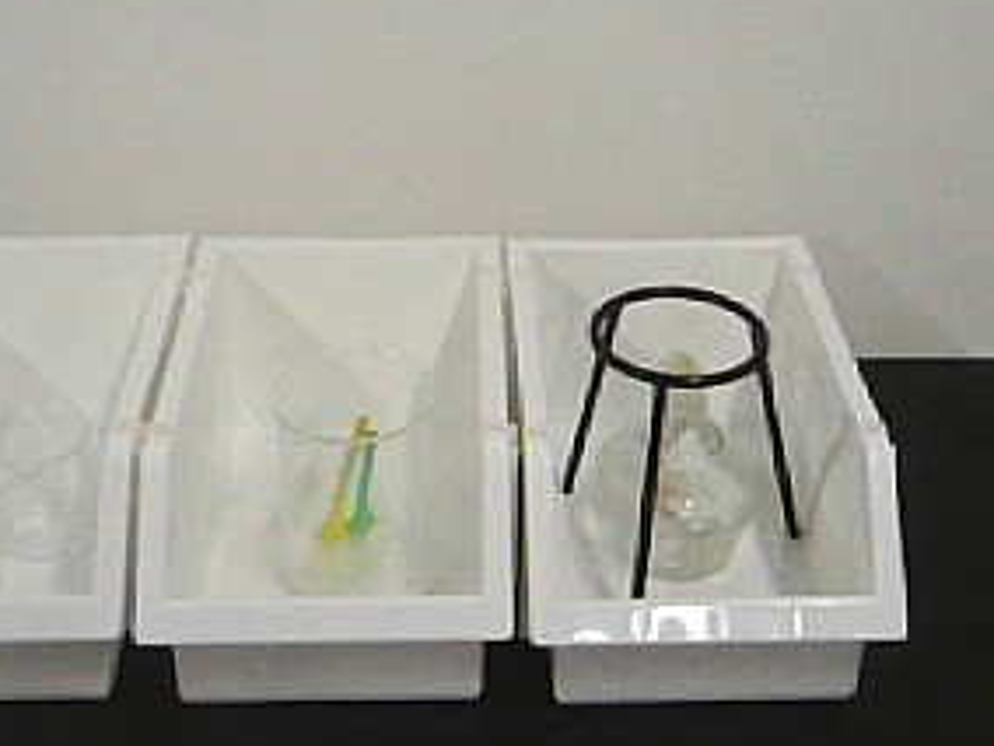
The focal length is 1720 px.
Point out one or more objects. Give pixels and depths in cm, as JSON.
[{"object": "glass beaker in middle bin", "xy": [348, 495], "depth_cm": 83.3}, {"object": "glass flask under tripod", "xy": [680, 509], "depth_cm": 82.0}, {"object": "yellow green plastic spoons", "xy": [355, 513], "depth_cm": 81.8}, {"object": "black metal tripod stand", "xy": [607, 320], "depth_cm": 88.8}]
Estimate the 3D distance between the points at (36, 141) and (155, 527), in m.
0.285
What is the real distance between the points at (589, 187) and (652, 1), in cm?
11.1
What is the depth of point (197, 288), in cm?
85.4
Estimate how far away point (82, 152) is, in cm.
93.0
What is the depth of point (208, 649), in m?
0.714
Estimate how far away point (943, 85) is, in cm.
92.0
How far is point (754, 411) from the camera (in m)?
0.910
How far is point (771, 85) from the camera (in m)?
0.920
